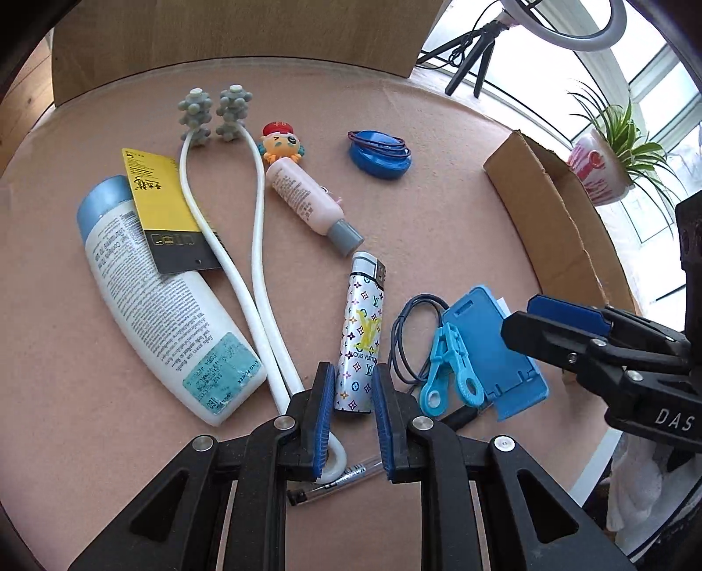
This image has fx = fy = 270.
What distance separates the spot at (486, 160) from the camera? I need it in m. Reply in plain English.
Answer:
The spot at (486, 160) sits 0.247 metres from the camera.
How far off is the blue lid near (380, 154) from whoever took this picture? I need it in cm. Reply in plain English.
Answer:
From where the picture was taken, the blue lid near (380, 154) is about 17.9 centimetres away.
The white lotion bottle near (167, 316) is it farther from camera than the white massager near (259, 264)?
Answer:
No
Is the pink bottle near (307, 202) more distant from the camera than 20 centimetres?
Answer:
No
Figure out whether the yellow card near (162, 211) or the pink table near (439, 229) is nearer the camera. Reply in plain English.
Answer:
Checking the pink table near (439, 229) against the yellow card near (162, 211), the one with less depth is the yellow card.
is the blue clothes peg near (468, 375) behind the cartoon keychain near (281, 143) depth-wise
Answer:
No
